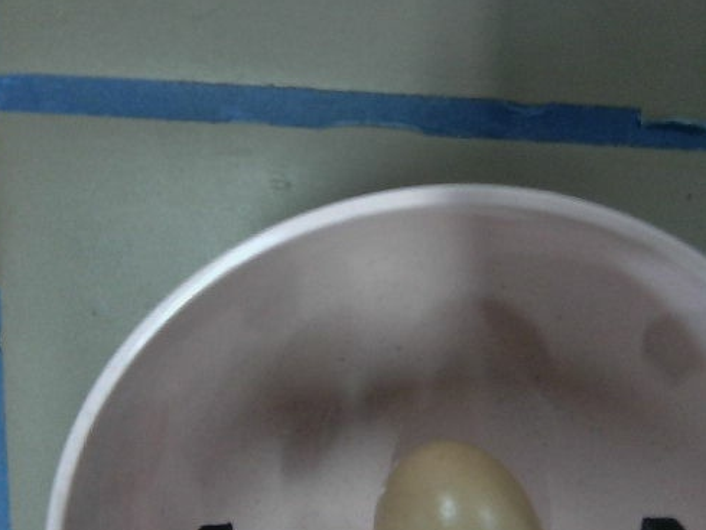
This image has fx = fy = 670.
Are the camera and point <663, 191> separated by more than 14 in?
no
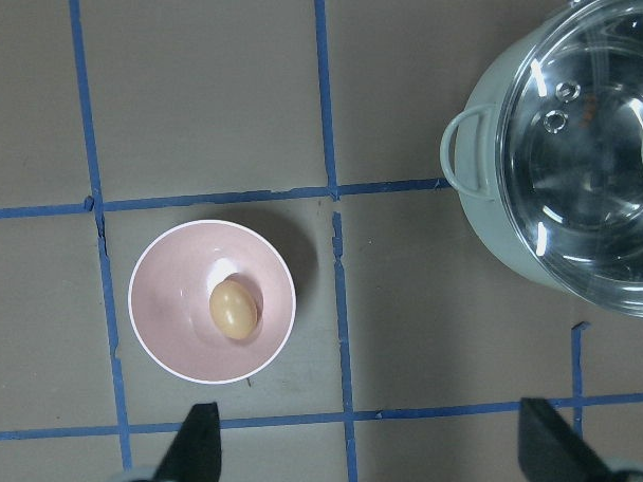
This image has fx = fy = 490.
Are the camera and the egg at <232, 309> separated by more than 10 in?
yes
